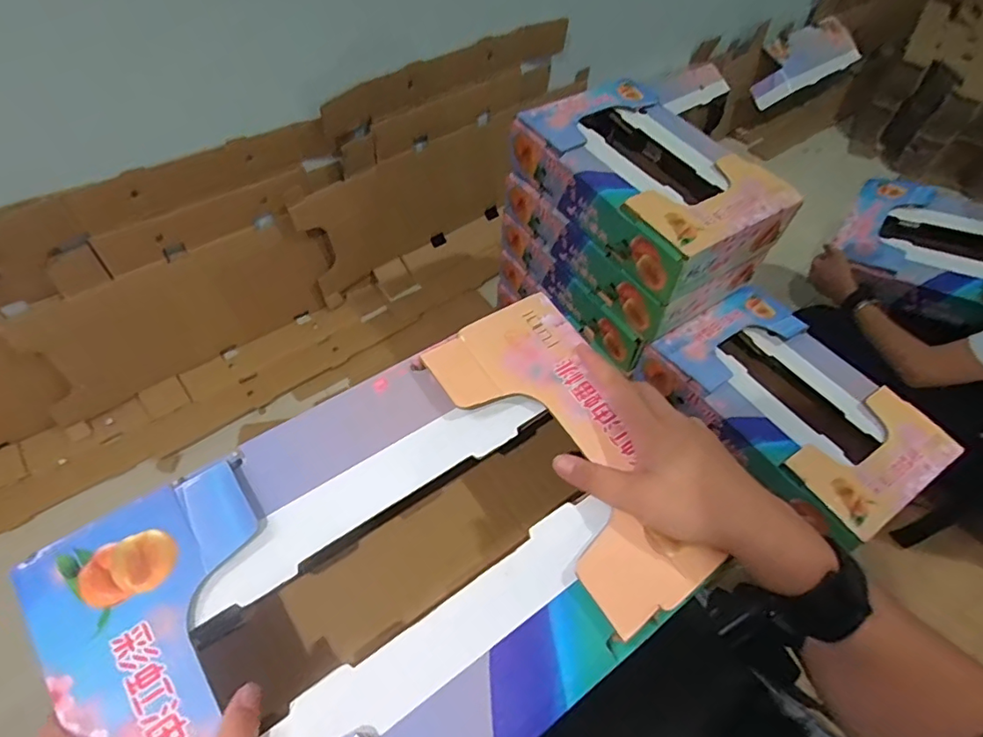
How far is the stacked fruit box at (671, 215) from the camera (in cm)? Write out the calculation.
Opposite edges: (559, 99), (743, 264)
Real size ≈ 41.1 cm
Size in pixels = sqrt((743 - 559)^2 + (264 - 99)^2) = 247 px
Focal length ≈ 540 px
Distance from the camera = focal length * real size / size in pixels = 540 * 41.1 / 247 = 89.9 cm
